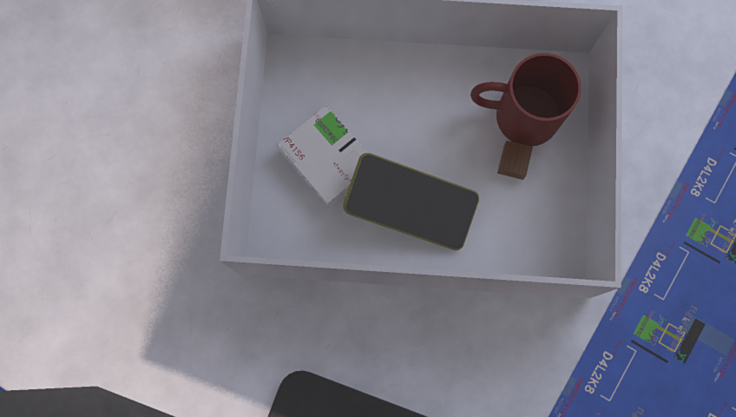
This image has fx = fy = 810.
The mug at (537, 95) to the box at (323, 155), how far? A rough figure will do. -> Approximately 0.27 m.
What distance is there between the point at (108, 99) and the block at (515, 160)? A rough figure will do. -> Approximately 0.49 m.
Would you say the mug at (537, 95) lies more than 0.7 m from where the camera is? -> Yes.
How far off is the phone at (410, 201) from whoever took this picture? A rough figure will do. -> Approximately 0.90 m.
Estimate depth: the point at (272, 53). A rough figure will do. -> Approximately 0.98 m.
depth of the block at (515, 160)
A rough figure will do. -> Approximately 0.93 m.
